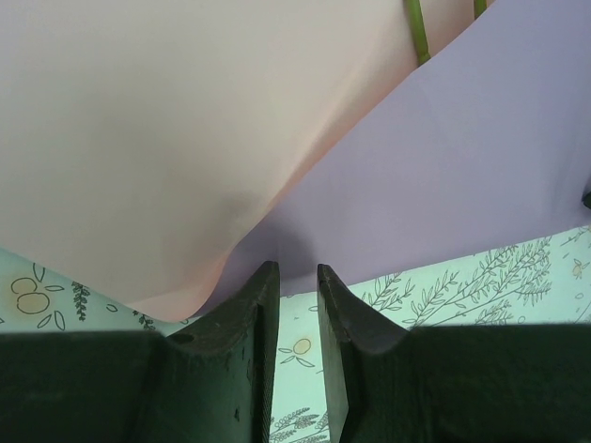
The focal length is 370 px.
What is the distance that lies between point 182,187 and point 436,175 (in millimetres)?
116

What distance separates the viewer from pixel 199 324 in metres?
0.088

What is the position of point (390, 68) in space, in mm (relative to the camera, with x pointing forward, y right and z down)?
(151, 39, -63)

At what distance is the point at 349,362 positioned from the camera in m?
0.069

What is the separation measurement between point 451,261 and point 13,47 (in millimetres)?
198

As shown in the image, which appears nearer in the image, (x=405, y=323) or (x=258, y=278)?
(x=258, y=278)

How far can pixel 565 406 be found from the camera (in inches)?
1.14

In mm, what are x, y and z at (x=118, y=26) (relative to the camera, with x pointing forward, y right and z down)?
(110, -53, -59)

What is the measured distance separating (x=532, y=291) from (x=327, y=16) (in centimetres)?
20.6

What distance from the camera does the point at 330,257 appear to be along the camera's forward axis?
0.162m

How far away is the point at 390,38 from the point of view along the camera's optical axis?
0.148 m

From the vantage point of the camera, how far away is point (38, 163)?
0.362 feet

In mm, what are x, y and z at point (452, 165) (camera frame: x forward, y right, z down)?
(177, 76, -27)

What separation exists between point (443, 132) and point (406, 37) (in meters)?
0.046

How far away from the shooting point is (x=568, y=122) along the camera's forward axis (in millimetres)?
203

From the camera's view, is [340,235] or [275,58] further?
[340,235]

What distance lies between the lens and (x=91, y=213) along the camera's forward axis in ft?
0.392

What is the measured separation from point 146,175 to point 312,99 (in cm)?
6.7

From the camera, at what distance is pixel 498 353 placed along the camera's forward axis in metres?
0.032

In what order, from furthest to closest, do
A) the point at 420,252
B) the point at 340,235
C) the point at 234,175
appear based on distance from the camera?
the point at 420,252
the point at 340,235
the point at 234,175

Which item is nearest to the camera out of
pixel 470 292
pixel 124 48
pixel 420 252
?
pixel 124 48

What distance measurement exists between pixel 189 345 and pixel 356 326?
0.121ft
